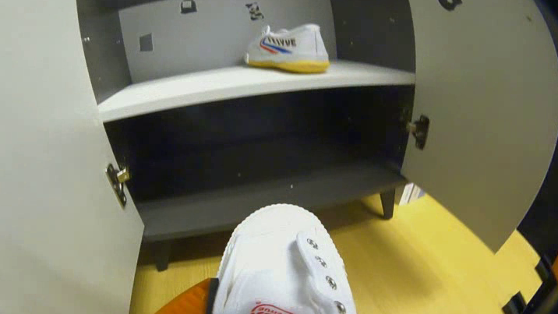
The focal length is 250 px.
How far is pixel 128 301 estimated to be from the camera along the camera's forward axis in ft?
0.637

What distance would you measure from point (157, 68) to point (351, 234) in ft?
1.820

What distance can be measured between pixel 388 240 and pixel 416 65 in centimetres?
35.7

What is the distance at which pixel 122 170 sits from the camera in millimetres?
264

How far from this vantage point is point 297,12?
49.7 cm

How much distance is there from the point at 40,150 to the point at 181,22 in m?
0.443

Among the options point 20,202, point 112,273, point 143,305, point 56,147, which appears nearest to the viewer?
point 20,202

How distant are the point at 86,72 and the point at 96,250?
0.213m

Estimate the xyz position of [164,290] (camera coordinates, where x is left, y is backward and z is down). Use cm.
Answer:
(18.0, -33.0, 25.8)

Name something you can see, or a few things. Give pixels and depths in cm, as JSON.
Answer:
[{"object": "yellow sole", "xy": [304, 68], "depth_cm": 31.0}]

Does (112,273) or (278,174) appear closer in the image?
(112,273)

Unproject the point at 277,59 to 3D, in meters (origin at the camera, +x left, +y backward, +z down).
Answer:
(-0.003, -0.339, -0.160)

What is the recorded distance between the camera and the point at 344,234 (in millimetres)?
464

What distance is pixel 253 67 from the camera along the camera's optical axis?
41.5 cm

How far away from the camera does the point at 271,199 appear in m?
0.378

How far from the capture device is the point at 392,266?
380mm

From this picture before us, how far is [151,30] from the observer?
406 millimetres

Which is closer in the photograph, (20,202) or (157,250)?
(20,202)
